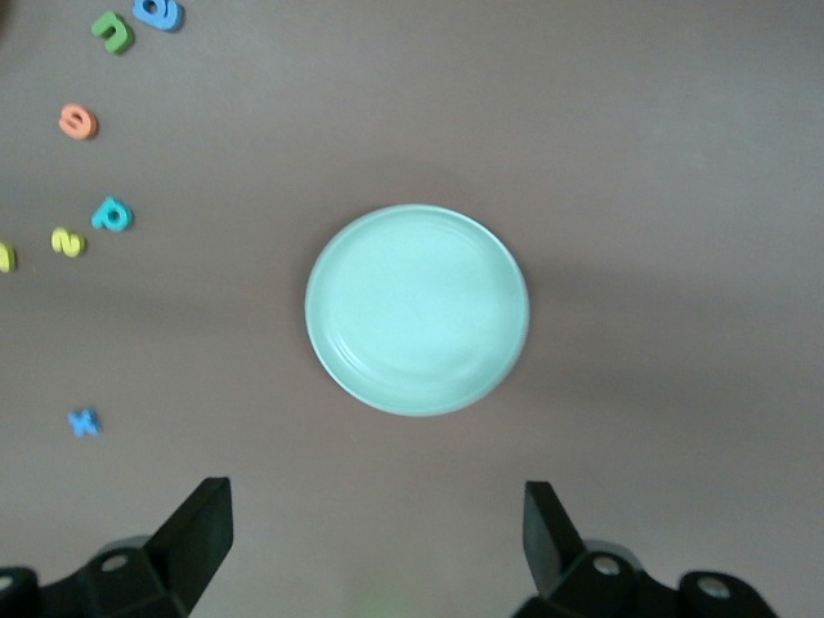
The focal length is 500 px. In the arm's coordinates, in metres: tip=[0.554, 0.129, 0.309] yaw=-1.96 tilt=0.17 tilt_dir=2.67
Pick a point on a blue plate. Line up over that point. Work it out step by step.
Blue plate: pixel (419, 301)
Where the gripper would land: (404, 280)
Gap right in the image ≈ 0.013 m
Gap up in the image ≈ -0.022 m
Image right, in the arm's axes = (cos(yaw), sin(yaw)) = (cos(-1.96), sin(-1.96)) = (-0.379, -0.925)
Image up, in the arm's axes = (-sin(yaw), cos(yaw)) = (0.925, -0.379)
Move = gap right × image right + gap up × image up = 0.013 × (-0.379, -0.925) + (-0.022) × (0.925, -0.379) = (-0.025, -0.004) m
New position = tip + move = (0.554, 0.129) + (-0.025, -0.004) = (0.529, 0.125) m
Length of the move = √((-0.025)² + (-0.004)²) = 0.025 m
Lined up already (within 0.02 m)? 0.025 ≥ 0.02, so no
